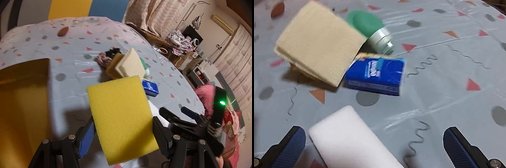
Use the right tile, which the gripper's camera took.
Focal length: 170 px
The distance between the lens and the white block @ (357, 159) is 15.0 centimetres.
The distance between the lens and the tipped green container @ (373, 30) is 24.7 centimetres.
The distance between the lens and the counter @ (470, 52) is 26.3 centimetres.
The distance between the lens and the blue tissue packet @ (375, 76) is 20.8 centimetres.
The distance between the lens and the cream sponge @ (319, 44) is 20.7 centimetres.
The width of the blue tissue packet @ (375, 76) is 5.0 centimetres.
